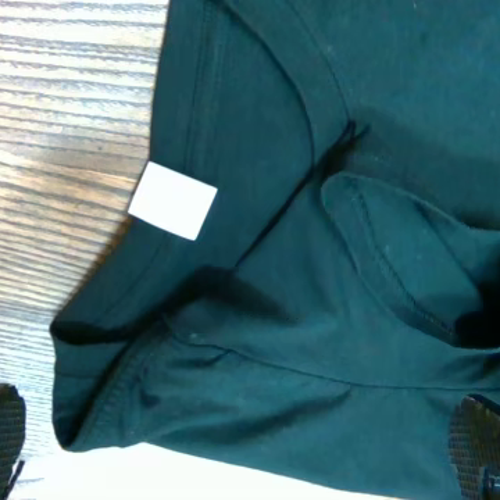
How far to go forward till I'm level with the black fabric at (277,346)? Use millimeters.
122 millimeters.
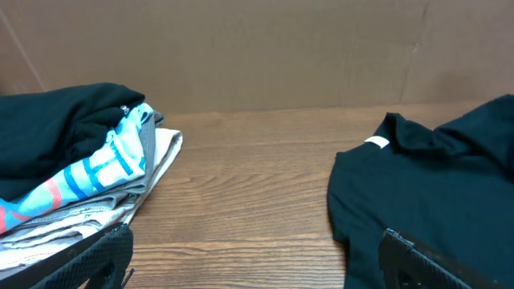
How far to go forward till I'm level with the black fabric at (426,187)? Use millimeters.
226 millimeters.
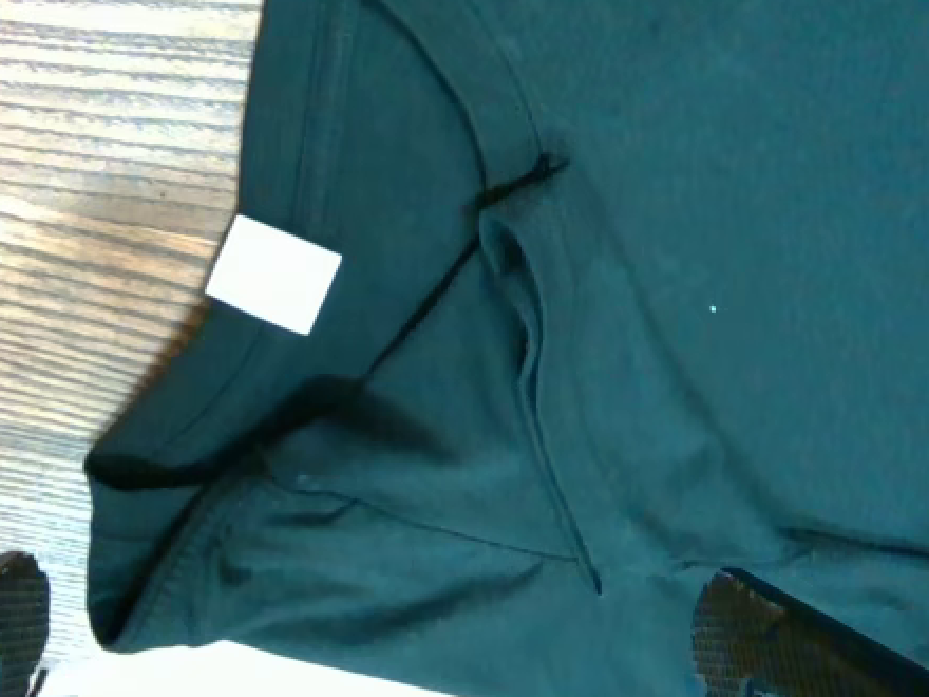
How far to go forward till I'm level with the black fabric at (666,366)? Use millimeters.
141 millimeters.
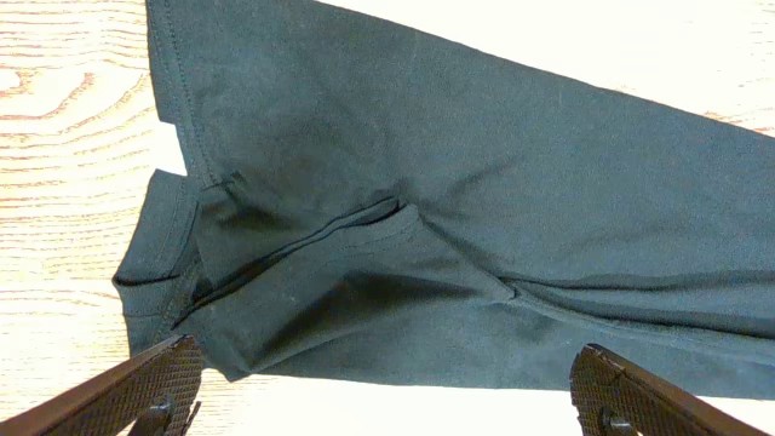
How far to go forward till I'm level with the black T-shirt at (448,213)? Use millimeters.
151 millimeters.
